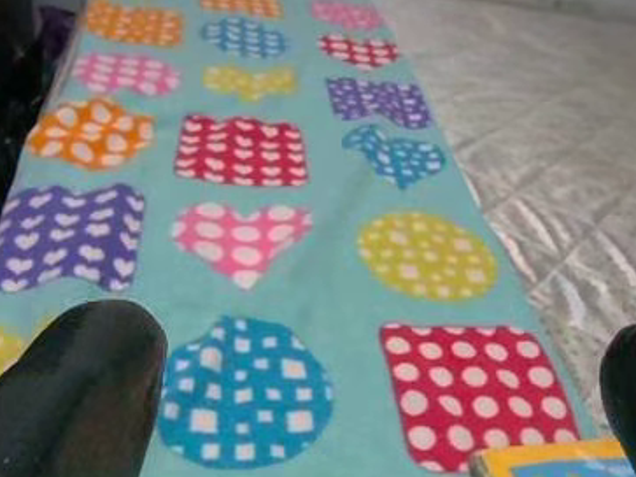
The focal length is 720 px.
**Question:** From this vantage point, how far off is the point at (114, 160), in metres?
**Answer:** About 0.709 m

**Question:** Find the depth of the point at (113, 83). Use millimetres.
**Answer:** About 854 mm

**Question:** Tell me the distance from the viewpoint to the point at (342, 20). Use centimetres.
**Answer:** About 121.7 cm

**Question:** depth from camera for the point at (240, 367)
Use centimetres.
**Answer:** About 50.8 cm

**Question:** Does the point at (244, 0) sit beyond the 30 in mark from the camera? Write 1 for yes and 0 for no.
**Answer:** 1

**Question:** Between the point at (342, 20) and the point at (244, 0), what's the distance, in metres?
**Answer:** About 0.163 m

